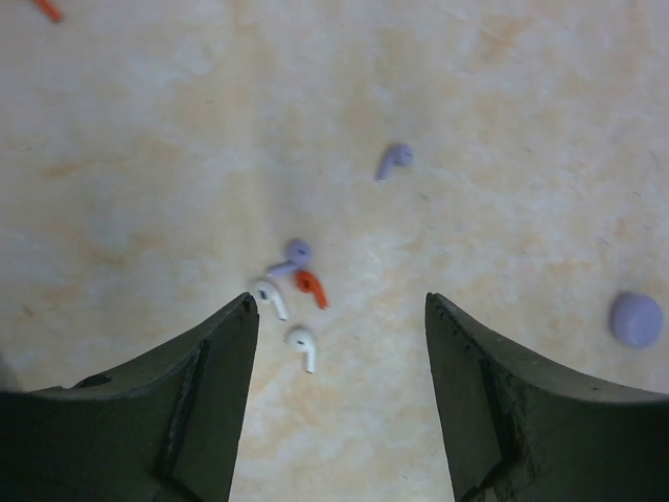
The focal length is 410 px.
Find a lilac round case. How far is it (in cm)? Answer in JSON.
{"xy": [636, 320], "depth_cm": 36.0}
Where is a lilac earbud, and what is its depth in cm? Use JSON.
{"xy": [293, 254], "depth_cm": 26.8}
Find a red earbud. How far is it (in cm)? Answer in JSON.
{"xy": [310, 288], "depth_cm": 27.5}
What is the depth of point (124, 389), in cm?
6.6
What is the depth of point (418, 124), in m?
0.30
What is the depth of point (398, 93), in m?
0.29
